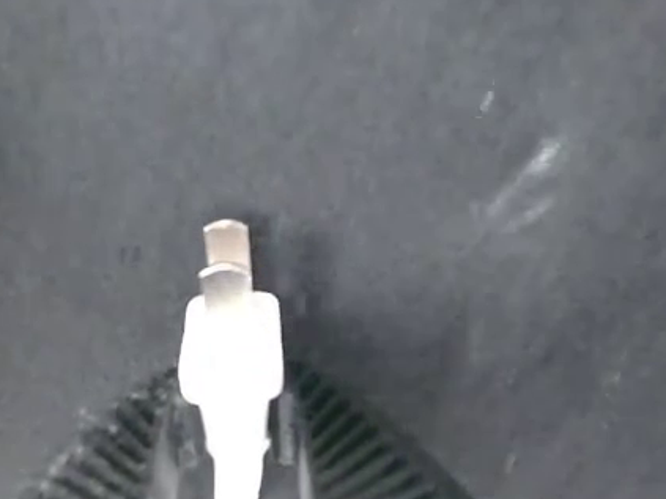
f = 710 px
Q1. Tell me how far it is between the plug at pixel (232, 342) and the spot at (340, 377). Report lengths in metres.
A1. ~0.023 metres.

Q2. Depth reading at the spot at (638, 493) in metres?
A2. ~0.131 metres.

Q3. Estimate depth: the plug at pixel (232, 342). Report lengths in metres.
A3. ~0.105 metres.

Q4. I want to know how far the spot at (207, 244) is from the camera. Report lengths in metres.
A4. ~0.108 metres.

